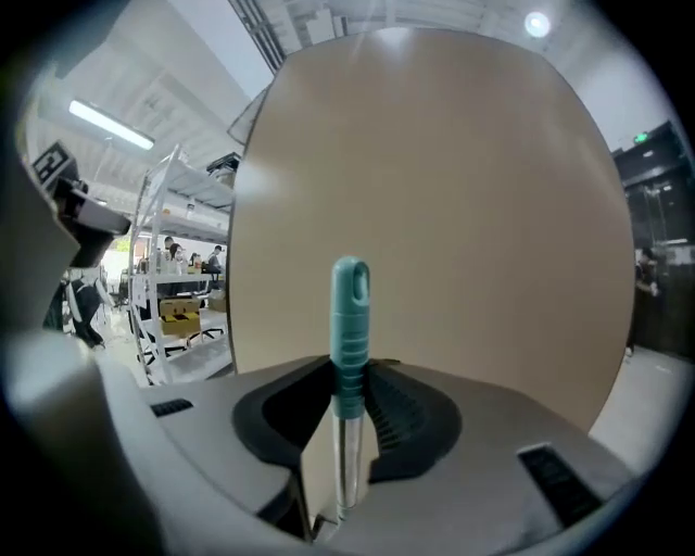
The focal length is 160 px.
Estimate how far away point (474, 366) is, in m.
0.153
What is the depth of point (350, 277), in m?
0.093
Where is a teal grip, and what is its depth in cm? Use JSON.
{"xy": [351, 273], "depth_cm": 9.2}
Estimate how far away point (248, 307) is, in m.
0.246
